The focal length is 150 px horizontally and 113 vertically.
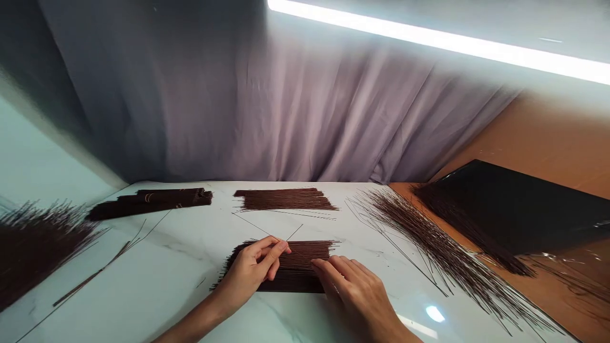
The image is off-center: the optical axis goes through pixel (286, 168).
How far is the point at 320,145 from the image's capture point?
53.8 cm

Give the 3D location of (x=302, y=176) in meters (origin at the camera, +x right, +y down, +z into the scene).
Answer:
(0.065, 0.044, 0.615)

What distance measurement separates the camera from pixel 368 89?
378mm

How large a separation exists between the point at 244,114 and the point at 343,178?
49.4 centimetres

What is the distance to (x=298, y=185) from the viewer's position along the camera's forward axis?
23.27 inches

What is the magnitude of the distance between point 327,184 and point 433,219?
0.327 m

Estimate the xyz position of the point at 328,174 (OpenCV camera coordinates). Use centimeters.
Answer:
(17.0, 3.2, 60.0)

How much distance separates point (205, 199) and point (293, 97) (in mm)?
500

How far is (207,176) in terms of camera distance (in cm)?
60.9

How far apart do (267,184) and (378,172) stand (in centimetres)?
44.7

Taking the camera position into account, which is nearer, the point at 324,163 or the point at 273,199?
the point at 273,199

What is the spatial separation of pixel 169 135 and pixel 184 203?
0.920 feet

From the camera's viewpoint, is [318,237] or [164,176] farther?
[164,176]

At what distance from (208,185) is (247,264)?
460 millimetres

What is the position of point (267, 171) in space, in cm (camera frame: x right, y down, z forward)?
(-7.6, 1.9, 59.1)

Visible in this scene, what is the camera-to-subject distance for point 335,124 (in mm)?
506

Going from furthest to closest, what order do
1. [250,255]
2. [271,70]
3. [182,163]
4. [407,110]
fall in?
[182,163]
[407,110]
[271,70]
[250,255]

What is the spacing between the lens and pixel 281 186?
58.1 centimetres

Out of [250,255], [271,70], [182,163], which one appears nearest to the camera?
[250,255]

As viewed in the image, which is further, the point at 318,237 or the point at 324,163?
the point at 324,163

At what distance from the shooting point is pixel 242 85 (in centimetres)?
37.7

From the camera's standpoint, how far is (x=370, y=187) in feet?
1.955

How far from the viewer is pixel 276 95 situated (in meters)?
0.384
